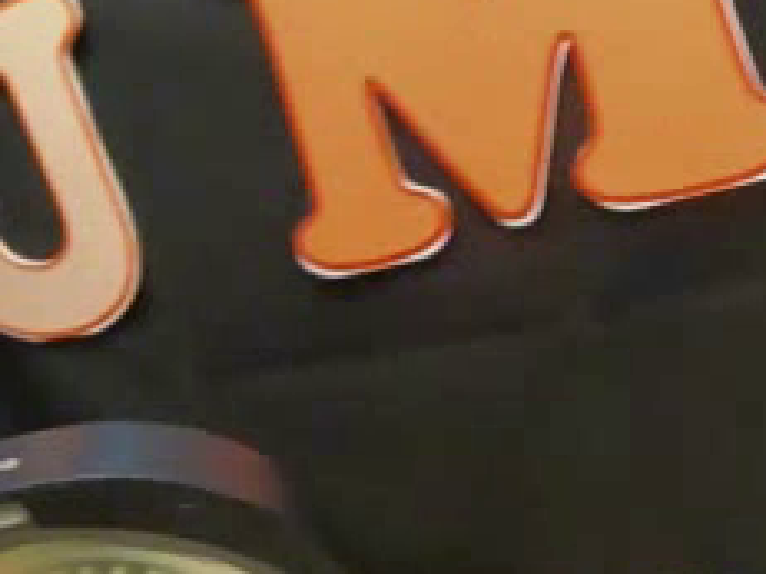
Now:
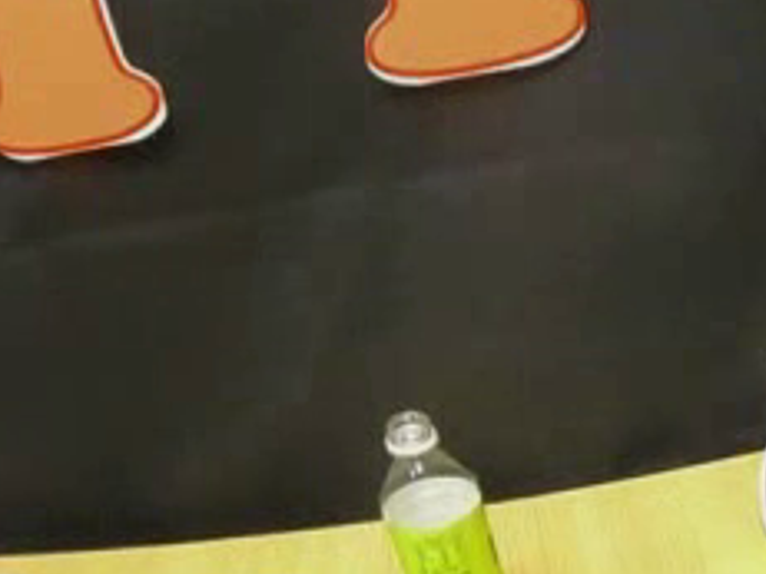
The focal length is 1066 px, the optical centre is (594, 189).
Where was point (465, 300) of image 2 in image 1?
out of view
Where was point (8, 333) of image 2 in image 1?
[594, 408]
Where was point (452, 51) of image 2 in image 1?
out of view
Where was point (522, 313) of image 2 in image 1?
out of view
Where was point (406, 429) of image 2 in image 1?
out of view
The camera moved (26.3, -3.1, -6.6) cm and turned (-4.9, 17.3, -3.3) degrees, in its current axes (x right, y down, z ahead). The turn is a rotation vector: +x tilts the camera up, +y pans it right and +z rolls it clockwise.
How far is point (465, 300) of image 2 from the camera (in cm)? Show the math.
Same point in image 1: out of view, so can't triangulate
Estimated depth ≈ 84.6 cm
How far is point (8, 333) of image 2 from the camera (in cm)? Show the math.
Same point in image 1: (594, 408)
Lens distortion: too large to triangulate
Estimated depth ≈ 80.2 cm
